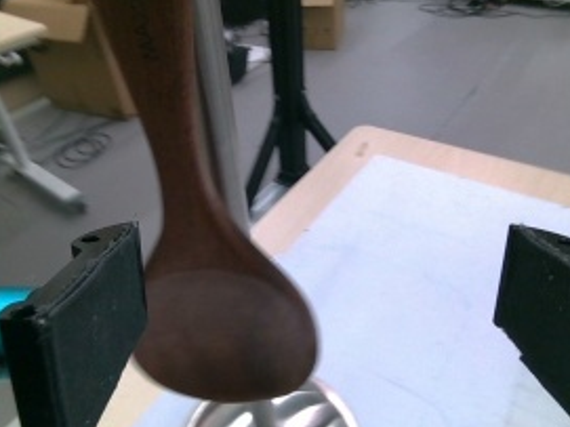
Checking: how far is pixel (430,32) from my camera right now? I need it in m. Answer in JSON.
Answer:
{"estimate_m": 2.88}
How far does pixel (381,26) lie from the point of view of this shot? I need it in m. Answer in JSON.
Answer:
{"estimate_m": 3.01}
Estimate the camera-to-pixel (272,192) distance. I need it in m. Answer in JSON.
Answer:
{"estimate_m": 1.62}
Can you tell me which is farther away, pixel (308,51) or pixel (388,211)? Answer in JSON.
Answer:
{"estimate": "pixel (308,51)"}
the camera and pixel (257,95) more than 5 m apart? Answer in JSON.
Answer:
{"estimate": false}
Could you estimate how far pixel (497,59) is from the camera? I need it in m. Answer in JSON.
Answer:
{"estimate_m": 2.51}
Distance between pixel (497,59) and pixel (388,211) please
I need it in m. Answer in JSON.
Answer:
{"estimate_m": 2.33}
